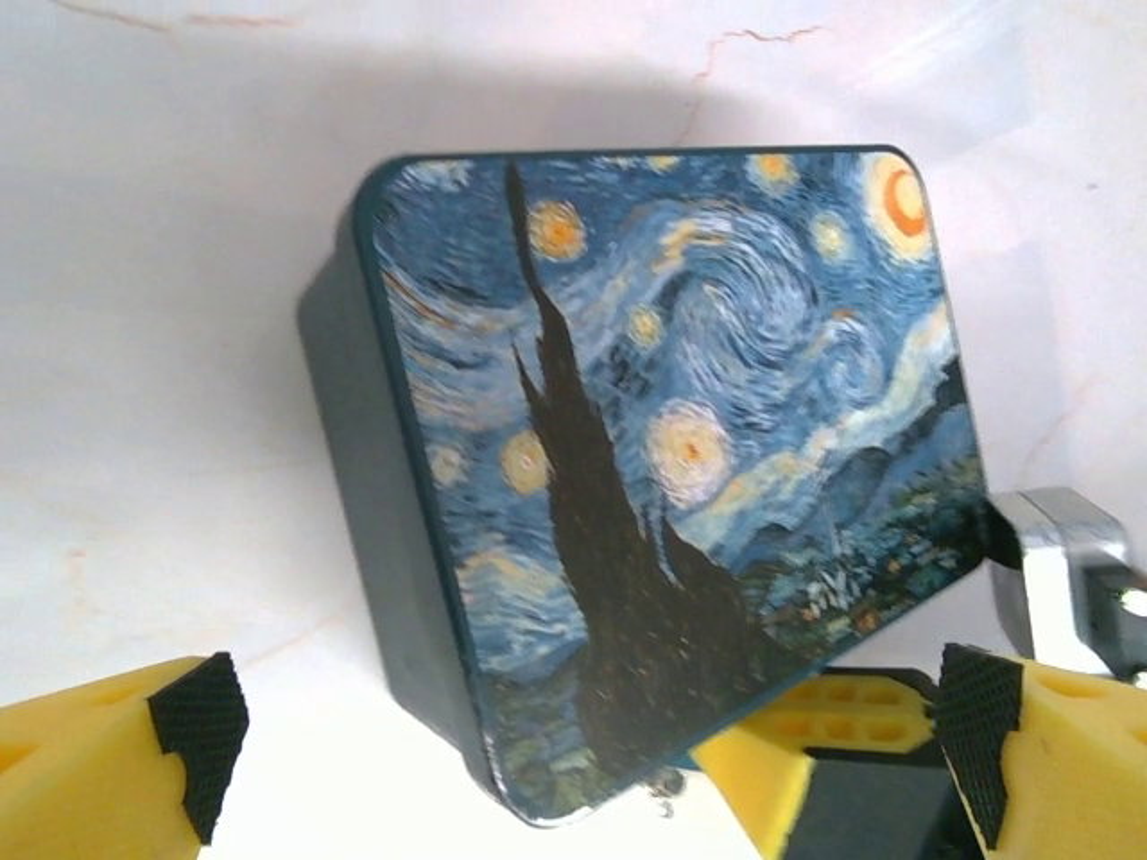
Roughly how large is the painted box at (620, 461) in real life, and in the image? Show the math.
Physical size: about 18.6 cm
Edges: (349, 517), (965, 391)
Size in the image = sqrt((965 - 349)^2 + (517 - 391)^2) = 629 px
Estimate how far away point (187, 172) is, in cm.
17.8
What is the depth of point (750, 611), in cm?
16.3
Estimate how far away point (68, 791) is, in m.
0.065
